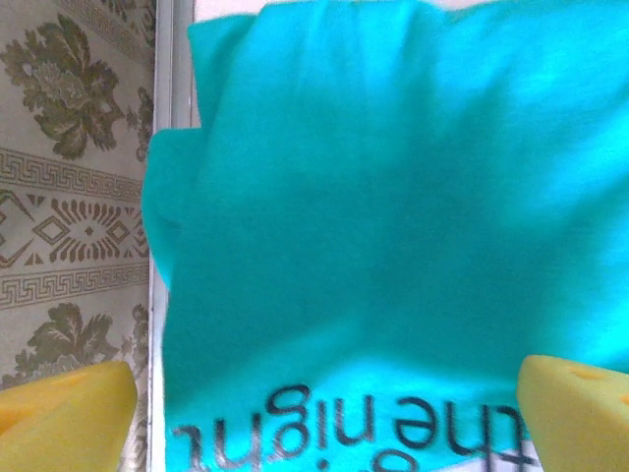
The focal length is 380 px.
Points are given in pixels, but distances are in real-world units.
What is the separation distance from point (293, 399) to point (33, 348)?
141 mm

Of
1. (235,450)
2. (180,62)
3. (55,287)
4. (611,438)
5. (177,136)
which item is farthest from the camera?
(180,62)

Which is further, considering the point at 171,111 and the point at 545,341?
the point at 171,111

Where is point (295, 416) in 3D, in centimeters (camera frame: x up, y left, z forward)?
(-4.9, 0.6, 10.5)

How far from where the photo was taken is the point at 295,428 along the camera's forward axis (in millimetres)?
105

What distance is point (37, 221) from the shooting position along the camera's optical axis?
17.4cm

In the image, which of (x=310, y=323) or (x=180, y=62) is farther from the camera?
(x=180, y=62)

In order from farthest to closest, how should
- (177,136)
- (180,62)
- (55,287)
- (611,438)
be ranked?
(180,62) > (55,287) > (177,136) > (611,438)

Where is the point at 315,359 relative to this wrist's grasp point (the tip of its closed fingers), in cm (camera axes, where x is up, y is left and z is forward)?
(-0.1, 0.2, 1.5)

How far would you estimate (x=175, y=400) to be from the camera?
97 millimetres

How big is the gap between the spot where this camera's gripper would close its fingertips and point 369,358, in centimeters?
2.2

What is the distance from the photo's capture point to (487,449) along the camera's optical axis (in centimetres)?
10.2

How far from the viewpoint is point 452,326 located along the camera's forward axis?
10.9 centimetres

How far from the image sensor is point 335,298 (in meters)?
0.114

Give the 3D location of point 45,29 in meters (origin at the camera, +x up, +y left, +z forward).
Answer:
(0.096, 0.126, 0.176)

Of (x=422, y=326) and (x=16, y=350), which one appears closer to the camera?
(x=422, y=326)

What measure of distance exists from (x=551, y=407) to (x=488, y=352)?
0.084 feet

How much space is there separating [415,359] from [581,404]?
44 millimetres

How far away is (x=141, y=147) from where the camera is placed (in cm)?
24.5

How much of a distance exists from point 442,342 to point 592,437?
4.3 cm

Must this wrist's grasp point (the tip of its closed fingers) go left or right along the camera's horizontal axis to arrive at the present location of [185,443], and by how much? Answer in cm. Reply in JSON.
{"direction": "left", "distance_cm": 3.6}

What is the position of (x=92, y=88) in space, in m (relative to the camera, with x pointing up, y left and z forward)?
(0.080, 0.121, 0.204)

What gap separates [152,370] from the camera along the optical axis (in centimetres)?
25.1

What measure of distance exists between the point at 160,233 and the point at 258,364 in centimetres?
6.9

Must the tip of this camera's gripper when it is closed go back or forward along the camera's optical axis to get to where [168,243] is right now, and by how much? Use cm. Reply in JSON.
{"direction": "forward", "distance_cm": 4.9}

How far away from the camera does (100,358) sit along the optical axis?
0.700 ft

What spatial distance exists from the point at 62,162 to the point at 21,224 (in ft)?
0.123
